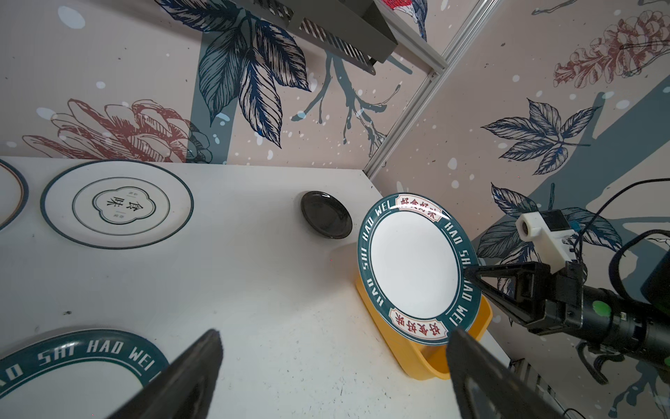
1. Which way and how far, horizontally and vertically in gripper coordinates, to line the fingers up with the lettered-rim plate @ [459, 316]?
To center the lettered-rim plate @ [459, 316] on the tool axis, the gripper moves 16.0 centimetres right and 16.2 centimetres down.
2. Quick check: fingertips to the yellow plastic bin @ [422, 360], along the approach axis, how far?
The along-axis distance from the fingertips to the yellow plastic bin @ [422, 360] works out to 17.9 centimetres.
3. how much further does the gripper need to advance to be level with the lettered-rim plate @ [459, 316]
For the fingertips to be even with the lettered-rim plate @ [459, 316], the arm must advance 14.2 centimetres.
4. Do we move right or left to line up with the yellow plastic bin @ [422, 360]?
The lateral correction needed for the yellow plastic bin @ [422, 360] is to the right.
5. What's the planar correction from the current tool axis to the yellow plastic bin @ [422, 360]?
The in-plane displacement from the gripper axis to the yellow plastic bin @ [422, 360] amounts to 15.1 centimetres right and 30.5 centimetres down.
